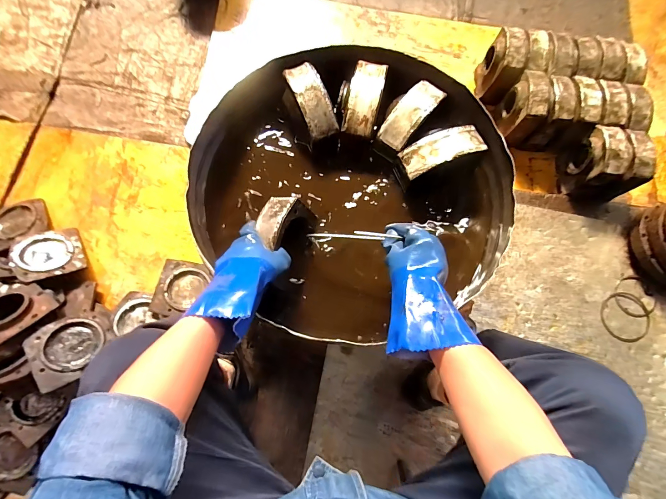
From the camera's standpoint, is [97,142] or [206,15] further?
[206,15]

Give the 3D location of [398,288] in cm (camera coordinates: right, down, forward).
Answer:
(9.1, 5.5, 43.8)

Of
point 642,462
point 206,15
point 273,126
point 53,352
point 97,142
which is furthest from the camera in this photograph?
point 206,15

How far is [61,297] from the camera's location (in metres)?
0.904

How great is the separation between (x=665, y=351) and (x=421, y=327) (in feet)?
3.109

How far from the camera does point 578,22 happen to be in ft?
4.215

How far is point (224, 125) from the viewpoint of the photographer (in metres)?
0.618

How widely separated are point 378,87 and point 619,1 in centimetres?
149.6

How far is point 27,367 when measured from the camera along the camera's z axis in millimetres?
741

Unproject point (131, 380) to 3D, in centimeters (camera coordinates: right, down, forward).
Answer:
(-20.7, 13.4, 32.3)

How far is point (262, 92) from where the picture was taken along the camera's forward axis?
0.632 meters

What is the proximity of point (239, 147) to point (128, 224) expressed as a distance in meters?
0.575

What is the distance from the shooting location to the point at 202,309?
38.5 centimetres

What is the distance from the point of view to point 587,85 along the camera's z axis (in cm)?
94.5

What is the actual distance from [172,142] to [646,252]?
1.464 metres

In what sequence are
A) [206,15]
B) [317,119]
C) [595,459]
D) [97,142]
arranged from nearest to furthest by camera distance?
1. [595,459]
2. [317,119]
3. [97,142]
4. [206,15]

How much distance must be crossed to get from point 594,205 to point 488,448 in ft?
3.240

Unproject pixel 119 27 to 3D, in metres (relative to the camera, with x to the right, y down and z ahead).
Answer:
(-0.811, -0.846, 1.198)

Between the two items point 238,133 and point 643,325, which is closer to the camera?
point 238,133

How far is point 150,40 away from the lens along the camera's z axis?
1.176 metres

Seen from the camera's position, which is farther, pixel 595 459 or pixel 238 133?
pixel 238 133

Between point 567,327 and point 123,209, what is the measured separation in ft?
4.517

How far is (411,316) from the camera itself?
0.395 metres
